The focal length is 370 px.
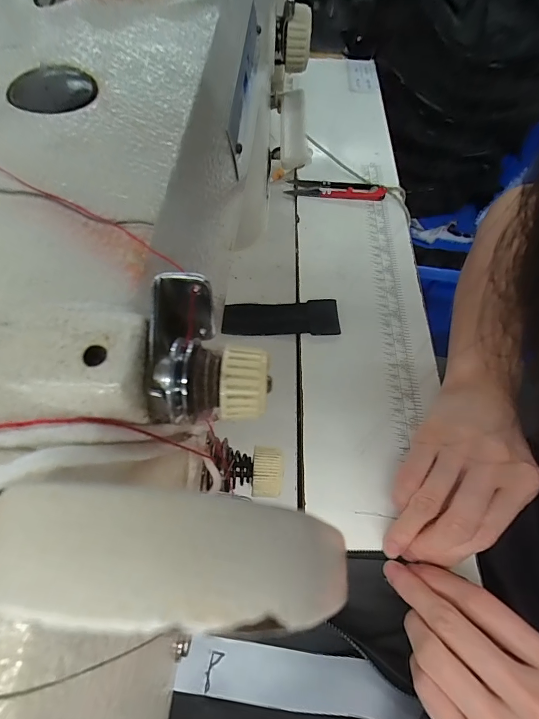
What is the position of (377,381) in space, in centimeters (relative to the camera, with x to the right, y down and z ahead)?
(8.7, 1.8, 30.0)

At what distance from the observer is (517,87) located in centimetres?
55.8

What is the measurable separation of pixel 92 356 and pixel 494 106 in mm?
753

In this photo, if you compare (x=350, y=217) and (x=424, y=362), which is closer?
(x=424, y=362)

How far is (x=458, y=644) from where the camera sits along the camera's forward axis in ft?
0.592

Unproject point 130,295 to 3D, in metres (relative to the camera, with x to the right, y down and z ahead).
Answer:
(-0.027, -0.013, 0.073)

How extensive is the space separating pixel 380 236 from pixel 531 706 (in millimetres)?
344

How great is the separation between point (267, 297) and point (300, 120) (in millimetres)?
169

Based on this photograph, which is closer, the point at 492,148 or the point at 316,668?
the point at 316,668

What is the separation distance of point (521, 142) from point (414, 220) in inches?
7.87

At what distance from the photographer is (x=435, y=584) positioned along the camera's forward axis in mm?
210

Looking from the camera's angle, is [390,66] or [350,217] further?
[390,66]

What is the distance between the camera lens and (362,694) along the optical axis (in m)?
0.195

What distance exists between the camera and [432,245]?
0.703 metres

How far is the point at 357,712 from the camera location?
7.43 inches

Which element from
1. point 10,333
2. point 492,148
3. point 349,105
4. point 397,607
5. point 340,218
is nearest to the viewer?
point 10,333

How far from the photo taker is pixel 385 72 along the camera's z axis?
57.9 cm

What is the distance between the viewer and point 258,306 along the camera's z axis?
1.079 ft

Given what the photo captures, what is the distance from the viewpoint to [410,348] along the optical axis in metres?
0.314

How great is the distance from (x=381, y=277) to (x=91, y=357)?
1.067 feet

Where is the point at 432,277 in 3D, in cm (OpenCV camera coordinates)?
(18.2, -9.2, 41.2)

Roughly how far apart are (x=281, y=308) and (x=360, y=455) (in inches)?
5.54

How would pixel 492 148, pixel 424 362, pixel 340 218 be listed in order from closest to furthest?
pixel 424 362 → pixel 340 218 → pixel 492 148
